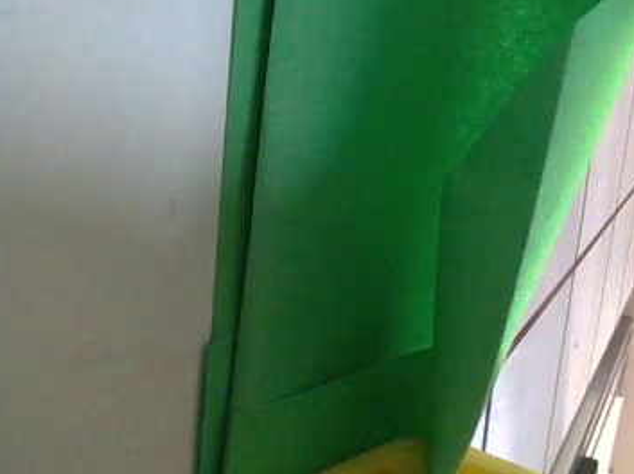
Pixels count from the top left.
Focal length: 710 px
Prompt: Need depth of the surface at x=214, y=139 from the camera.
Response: 67 millimetres

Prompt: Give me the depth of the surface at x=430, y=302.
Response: 95 millimetres

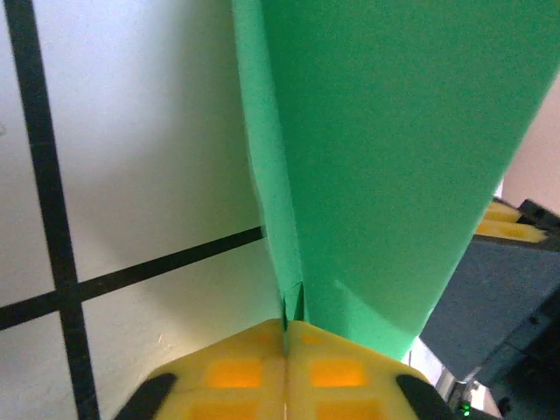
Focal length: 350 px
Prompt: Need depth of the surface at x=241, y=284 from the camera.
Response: 102 millimetres

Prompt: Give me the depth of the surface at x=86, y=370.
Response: 69 millimetres

